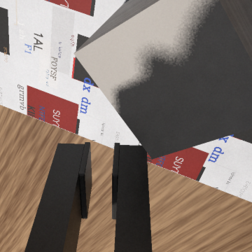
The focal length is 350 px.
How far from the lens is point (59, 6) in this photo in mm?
166

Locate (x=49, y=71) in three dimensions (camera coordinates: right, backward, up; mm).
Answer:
(-42, -192, 29)

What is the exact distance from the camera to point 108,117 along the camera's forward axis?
197 mm

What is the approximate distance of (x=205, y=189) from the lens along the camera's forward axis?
228mm

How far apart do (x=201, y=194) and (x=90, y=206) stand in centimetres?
9.3

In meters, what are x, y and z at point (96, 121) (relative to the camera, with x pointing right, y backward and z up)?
(-0.017, -0.203, 0.003)

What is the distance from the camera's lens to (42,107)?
8.27 inches

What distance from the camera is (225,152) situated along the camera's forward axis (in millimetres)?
185

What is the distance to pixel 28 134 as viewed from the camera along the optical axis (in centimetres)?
25.4

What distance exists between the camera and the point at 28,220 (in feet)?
1.07

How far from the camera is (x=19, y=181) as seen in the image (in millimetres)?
294

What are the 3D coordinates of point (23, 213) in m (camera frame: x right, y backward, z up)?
(-0.093, -0.322, -0.080)

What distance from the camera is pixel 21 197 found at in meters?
0.31
